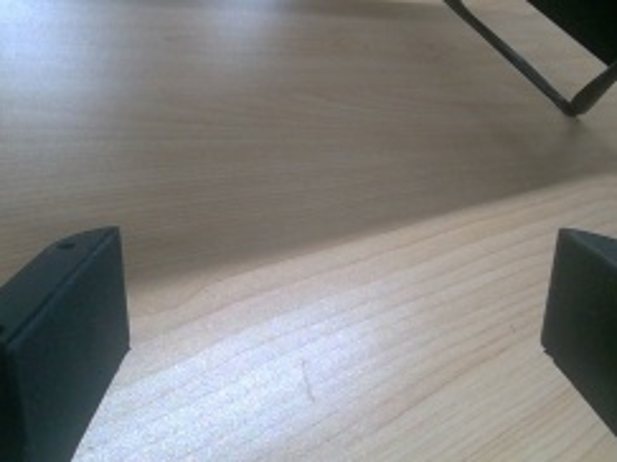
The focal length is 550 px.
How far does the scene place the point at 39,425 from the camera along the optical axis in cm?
6.7

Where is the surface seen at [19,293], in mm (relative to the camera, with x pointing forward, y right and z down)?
(72, -38, 8)

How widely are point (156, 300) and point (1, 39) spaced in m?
0.157

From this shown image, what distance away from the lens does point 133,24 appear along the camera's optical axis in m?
0.299

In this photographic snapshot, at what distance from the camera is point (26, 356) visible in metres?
0.064

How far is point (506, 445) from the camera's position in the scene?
206 millimetres

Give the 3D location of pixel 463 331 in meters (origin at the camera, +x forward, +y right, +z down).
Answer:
(0.237, 0.065, 0.042)

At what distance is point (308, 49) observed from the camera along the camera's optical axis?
352 mm

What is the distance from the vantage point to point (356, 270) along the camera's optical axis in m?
0.236

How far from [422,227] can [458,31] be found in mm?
275

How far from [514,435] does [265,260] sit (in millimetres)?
116

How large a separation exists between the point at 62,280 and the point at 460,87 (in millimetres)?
369

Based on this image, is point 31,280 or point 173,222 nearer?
point 31,280

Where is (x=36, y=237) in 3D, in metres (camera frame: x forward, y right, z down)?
(0.187, -0.094, 0.002)

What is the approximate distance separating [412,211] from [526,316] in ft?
0.236

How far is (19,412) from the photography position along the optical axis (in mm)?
63

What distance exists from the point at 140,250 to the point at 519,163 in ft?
0.829

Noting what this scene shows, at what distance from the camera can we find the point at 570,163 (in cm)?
38.1

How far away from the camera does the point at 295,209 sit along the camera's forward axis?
24.7 cm

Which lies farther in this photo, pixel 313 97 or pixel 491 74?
pixel 491 74

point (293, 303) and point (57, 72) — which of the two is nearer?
point (293, 303)

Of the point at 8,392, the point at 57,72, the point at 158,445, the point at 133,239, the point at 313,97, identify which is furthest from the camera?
the point at 313,97

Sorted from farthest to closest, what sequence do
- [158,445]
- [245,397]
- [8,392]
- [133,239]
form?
[133,239] > [245,397] > [158,445] > [8,392]
